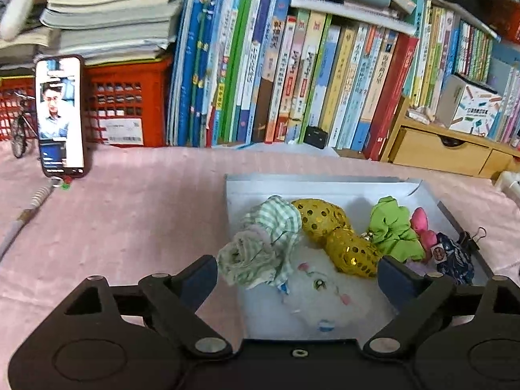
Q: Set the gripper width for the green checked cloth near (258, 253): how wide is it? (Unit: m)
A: Somewhere near 0.049 m.
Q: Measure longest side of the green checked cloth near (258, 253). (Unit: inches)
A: 3.2 in.
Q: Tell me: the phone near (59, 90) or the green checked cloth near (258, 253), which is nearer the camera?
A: The nearer one is the green checked cloth.
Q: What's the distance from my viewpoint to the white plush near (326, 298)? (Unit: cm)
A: It's about 23.3 cm away.
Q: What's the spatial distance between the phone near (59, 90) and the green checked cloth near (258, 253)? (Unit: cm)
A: My estimate is 32.6 cm.
